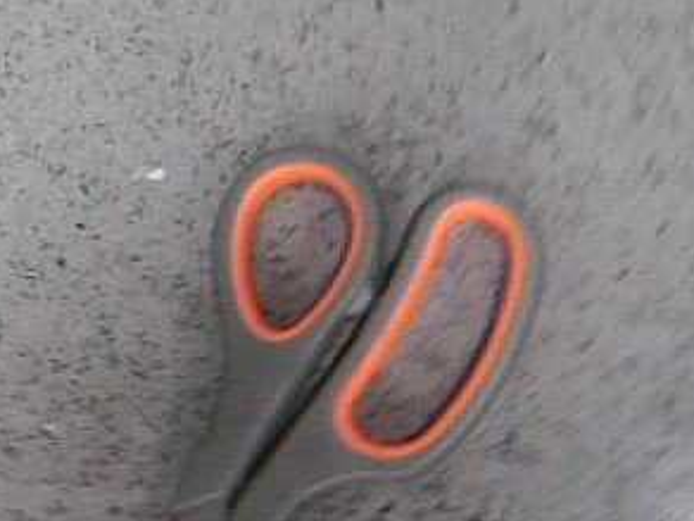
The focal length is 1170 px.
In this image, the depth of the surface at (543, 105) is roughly 0.287 m.
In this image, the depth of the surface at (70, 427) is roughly 0.281 m.
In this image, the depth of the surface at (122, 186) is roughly 0.293 m.
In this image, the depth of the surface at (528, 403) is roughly 0.273 m.
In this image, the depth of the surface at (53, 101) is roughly 0.299 m.
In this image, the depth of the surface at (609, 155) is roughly 0.283 m.
